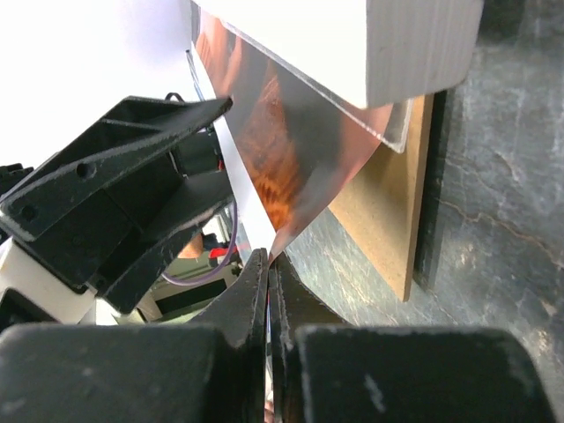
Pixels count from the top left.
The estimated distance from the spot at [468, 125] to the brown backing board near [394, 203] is 1.4 inches.
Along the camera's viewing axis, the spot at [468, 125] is 3.2 inches out.
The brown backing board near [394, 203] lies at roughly 4.4 inches from the camera.
